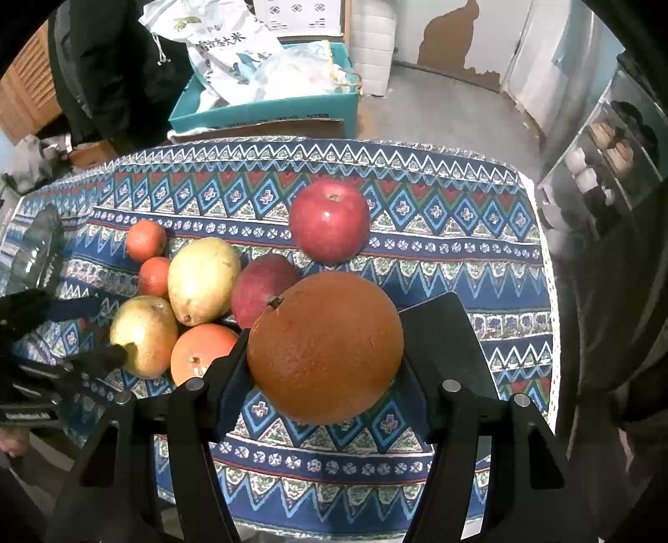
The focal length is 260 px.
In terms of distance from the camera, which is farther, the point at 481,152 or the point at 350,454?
the point at 481,152

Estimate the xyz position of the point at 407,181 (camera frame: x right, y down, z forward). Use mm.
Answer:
(91, -96, 256)

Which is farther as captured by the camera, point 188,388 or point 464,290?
point 464,290

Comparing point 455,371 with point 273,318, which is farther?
point 455,371

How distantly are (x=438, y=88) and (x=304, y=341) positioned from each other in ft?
4.788

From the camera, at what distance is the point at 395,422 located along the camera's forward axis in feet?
0.593

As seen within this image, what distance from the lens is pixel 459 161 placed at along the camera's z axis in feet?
0.822

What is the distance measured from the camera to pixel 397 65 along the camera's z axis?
42.83 inches

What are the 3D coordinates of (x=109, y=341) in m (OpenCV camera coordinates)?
(-0.234, 0.078, 0.201)

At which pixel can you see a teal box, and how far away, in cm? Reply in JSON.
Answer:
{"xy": [267, 109], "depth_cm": 36.9}

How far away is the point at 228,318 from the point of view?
0.687 feet

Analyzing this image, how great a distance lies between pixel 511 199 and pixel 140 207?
45.1 cm

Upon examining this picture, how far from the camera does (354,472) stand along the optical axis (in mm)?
157

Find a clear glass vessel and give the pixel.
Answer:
[34, 255]

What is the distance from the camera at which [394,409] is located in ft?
0.611

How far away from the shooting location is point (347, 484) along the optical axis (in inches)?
5.92

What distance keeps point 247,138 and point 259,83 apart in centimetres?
22.0

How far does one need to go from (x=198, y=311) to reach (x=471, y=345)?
0.751ft

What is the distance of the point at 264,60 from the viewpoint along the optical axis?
392mm
